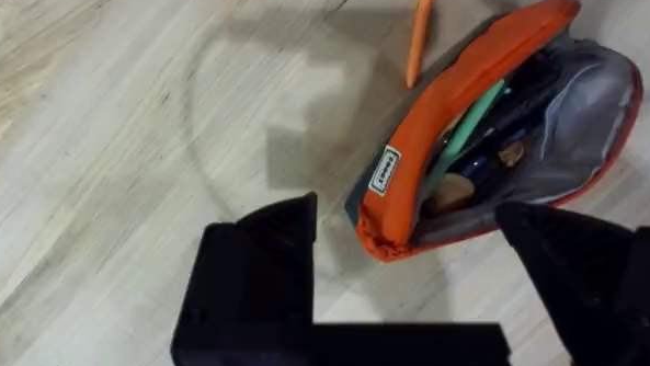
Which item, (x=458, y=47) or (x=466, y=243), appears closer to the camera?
(x=458, y=47)

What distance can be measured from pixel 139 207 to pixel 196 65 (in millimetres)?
137

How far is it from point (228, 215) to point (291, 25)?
17.1 centimetres

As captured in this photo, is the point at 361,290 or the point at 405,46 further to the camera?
the point at 361,290

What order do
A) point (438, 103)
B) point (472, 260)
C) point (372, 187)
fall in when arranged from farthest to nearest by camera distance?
point (472, 260) → point (372, 187) → point (438, 103)

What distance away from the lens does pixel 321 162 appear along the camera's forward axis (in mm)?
350

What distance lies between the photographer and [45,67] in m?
0.330

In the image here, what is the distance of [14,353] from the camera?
38.7 cm

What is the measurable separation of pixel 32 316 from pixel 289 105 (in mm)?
321

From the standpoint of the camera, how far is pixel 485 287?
379 millimetres

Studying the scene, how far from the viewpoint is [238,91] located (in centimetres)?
33.6

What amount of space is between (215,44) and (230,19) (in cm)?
2.4

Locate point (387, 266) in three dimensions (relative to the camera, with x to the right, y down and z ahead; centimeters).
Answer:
(5.8, 7.8, 37.2)

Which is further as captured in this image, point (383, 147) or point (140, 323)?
point (140, 323)

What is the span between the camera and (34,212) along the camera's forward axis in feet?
1.169

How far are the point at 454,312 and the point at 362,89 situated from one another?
22.8 centimetres

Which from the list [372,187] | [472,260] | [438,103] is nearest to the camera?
[438,103]

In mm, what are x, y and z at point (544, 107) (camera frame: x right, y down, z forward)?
(163, -56, 301)

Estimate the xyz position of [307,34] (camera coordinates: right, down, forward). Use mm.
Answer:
(-14, -121, 327)

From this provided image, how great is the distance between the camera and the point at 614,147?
253 millimetres

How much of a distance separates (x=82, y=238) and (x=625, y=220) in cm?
49.5

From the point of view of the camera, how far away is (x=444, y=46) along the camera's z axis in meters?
0.332

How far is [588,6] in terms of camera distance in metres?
0.327
